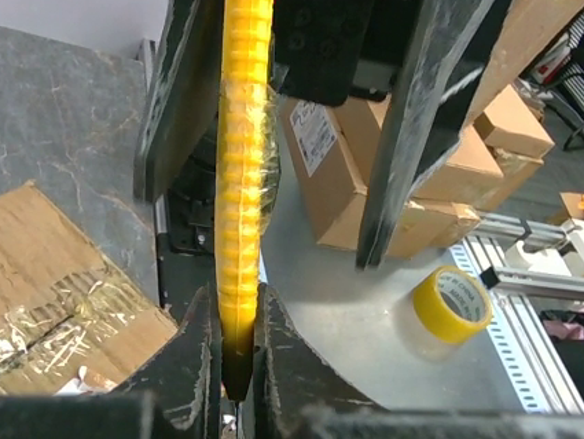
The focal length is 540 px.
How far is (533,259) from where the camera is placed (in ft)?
3.137

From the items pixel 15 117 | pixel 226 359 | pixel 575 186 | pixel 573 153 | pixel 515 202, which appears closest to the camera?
pixel 226 359

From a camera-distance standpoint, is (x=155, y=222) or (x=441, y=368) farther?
(x=441, y=368)

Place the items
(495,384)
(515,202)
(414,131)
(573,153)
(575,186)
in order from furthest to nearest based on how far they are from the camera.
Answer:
(573,153)
(575,186)
(515,202)
(495,384)
(414,131)

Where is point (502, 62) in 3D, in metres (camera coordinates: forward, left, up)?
(0.638, -0.239, 0.179)

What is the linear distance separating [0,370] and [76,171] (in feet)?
1.258

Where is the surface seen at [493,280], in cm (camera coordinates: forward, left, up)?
(83.7, -30.2, -9.1)

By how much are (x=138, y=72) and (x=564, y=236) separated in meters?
0.801

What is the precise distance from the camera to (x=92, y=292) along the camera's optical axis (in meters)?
0.317

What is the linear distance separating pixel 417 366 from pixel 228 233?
609mm

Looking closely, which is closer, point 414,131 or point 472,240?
point 414,131

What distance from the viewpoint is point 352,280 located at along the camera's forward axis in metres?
0.710

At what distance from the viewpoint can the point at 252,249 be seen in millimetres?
111

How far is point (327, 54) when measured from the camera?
174 mm

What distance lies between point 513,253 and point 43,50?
0.803 m

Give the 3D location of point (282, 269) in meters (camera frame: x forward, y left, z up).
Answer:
(0.664, 0.013, -0.061)

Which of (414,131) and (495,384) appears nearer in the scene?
(414,131)

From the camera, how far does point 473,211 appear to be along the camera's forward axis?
31.35 inches

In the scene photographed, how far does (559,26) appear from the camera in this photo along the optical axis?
609 mm

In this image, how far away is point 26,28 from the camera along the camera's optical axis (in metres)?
0.747

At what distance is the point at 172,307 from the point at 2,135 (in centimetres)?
28.2

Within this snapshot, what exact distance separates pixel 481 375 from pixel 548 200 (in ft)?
8.592

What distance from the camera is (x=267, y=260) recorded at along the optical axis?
0.660 metres
